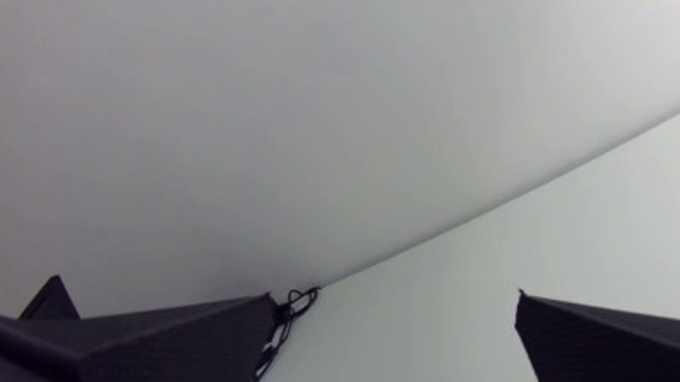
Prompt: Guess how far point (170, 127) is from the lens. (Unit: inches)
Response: 32.6

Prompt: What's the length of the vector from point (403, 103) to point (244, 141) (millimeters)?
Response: 343

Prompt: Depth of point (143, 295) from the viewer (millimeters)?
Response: 1062

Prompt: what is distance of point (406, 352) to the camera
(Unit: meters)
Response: 0.565

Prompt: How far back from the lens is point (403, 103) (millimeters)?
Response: 733

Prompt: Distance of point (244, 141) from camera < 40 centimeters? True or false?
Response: False.

